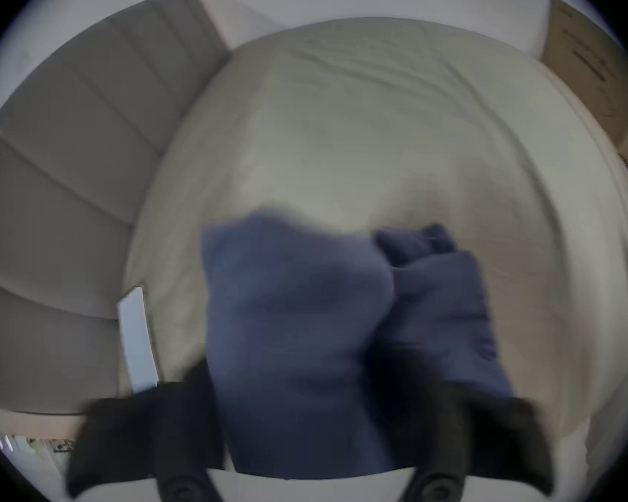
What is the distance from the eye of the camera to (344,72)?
266mm

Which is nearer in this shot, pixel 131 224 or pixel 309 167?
pixel 309 167

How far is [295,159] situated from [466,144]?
0.20 m

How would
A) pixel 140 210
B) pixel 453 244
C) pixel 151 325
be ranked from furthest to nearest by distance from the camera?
pixel 140 210, pixel 151 325, pixel 453 244

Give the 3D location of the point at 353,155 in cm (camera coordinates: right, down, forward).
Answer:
(4.2, -10.0, 20.3)

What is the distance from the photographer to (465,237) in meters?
0.15

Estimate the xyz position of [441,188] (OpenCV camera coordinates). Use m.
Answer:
(0.123, -0.060, 0.172)

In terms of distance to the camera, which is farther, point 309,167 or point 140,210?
point 140,210

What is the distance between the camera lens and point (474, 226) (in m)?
0.15

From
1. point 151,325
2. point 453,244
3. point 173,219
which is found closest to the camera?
point 453,244

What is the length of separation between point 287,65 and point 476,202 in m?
0.42

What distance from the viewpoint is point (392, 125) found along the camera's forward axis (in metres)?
0.21

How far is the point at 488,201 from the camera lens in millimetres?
158

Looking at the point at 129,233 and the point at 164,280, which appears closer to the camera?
the point at 164,280

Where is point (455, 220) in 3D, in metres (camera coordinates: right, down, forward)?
(0.128, -0.028, 0.161)

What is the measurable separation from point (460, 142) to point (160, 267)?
393mm

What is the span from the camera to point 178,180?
0.841ft

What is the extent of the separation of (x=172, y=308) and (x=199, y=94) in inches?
19.56

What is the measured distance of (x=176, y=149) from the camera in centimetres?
28.9

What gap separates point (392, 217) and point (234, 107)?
322mm

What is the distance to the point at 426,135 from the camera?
195 mm

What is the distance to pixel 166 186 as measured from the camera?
0.854 feet

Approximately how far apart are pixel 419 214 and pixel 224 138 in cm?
27.6
